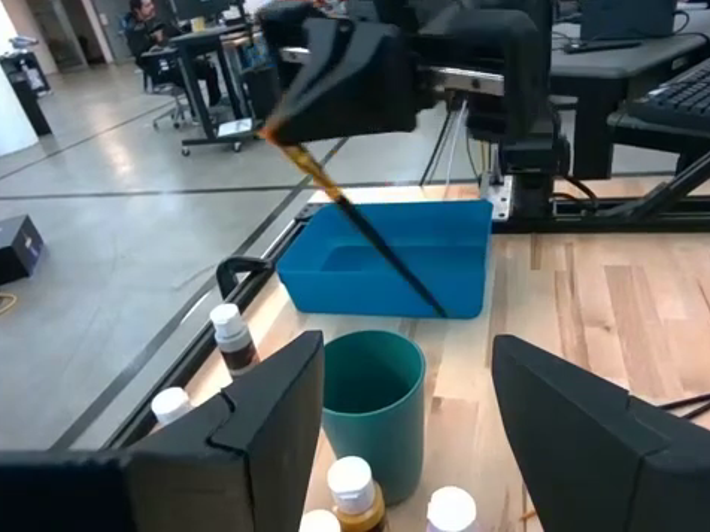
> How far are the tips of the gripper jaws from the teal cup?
~23.5 cm
